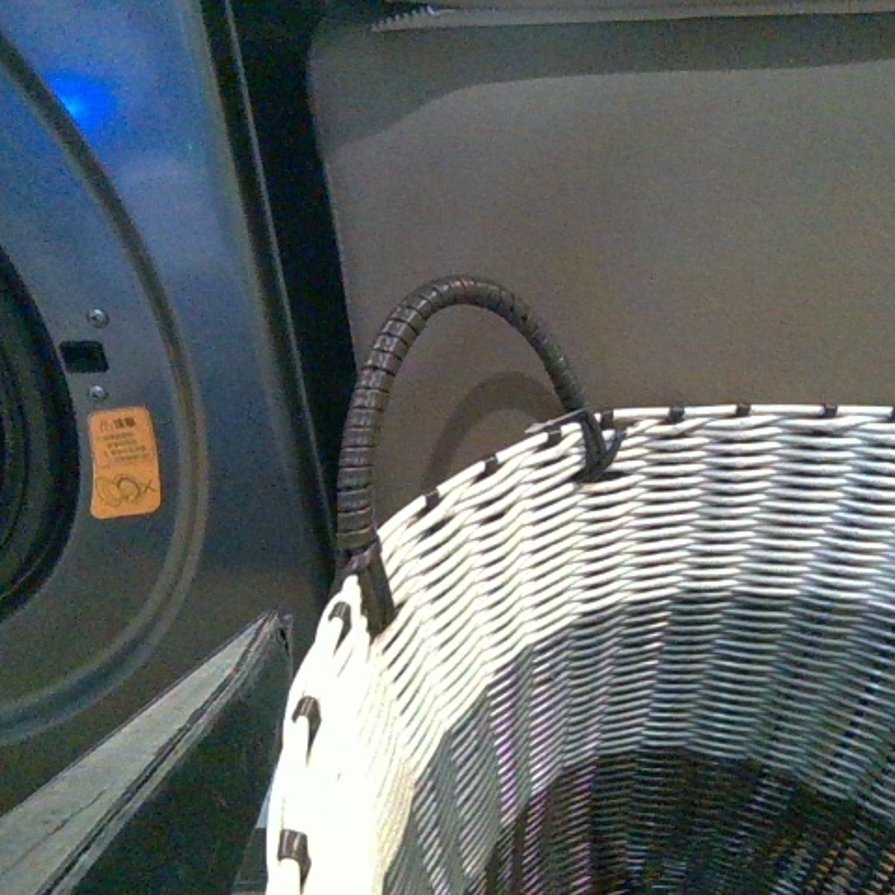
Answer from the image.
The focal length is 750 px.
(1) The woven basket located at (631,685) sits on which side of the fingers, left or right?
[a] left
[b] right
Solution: b
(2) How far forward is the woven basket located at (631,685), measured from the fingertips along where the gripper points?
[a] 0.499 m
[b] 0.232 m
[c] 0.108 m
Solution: b
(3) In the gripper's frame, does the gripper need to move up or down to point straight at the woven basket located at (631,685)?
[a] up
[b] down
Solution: b
